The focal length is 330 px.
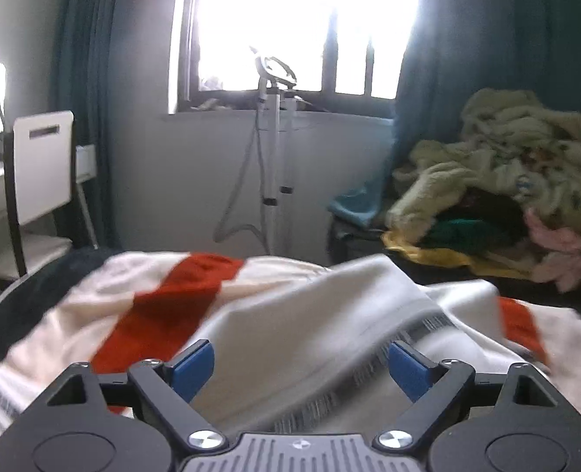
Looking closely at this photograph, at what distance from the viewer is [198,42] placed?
56.52 inches

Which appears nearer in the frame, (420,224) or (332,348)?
(332,348)

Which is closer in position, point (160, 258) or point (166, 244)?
point (160, 258)

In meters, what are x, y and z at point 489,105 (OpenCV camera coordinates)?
(0.843, -0.587, 1.116)

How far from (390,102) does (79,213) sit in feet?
5.296

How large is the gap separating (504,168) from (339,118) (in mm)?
735

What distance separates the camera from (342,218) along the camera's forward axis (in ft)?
3.984

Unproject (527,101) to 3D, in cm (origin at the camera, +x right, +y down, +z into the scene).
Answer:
(97.3, -59.4, 99.1)

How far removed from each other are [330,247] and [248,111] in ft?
2.471

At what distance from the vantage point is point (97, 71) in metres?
1.320

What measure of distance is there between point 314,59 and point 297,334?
1.557m

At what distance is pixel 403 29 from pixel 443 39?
261mm

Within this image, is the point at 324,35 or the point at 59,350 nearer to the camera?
the point at 59,350

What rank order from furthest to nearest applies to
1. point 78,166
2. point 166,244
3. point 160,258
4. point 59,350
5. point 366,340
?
point 166,244 > point 78,166 > point 160,258 > point 59,350 > point 366,340

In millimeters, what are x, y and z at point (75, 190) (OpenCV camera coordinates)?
(-882, -208, 1106)

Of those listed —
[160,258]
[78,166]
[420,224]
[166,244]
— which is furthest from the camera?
[166,244]

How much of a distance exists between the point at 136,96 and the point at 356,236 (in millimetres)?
1313

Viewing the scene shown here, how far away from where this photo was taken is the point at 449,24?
1.073 m

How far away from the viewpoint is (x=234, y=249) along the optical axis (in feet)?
5.061

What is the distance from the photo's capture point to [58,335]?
28.0cm

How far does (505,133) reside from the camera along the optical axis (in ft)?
3.361

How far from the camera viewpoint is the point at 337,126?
137.4 cm

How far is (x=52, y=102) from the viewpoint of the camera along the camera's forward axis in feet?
4.500
